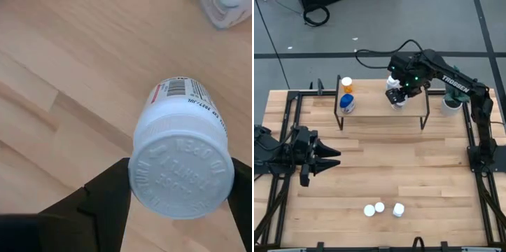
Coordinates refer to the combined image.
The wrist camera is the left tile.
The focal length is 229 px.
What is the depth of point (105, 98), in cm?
20.3
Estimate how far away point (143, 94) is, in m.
0.197
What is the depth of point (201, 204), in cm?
9.2
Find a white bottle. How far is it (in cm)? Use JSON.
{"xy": [180, 160], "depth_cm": 8.6}
